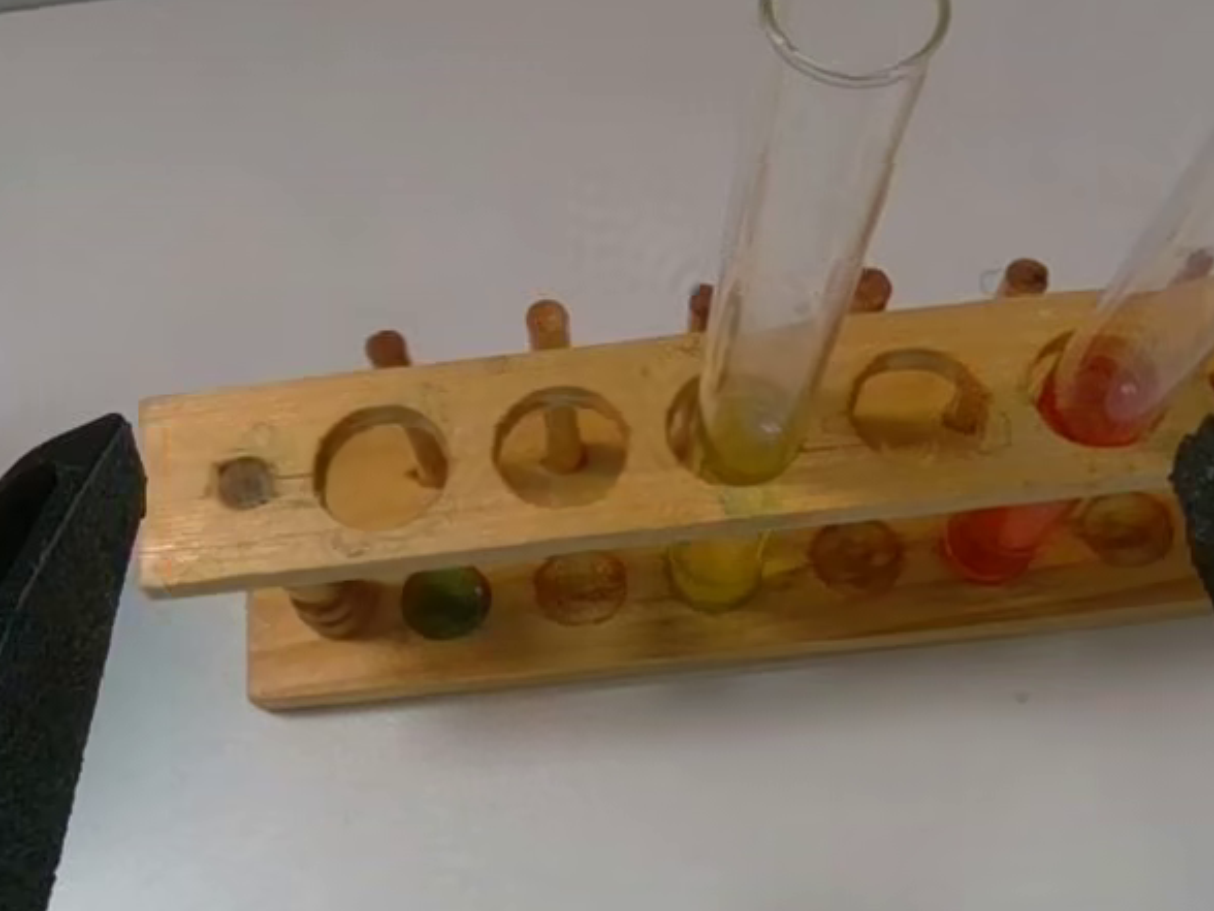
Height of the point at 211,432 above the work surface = 0.089 m.
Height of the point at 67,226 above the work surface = 0.000 m.
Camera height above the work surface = 0.290 m.
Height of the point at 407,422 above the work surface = 0.084 m.
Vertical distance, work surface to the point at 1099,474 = 0.085 m.
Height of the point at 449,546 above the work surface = 0.086 m.
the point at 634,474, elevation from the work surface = 0.087 m.
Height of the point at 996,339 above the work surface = 0.087 m.
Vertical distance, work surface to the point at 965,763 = 0.000 m.
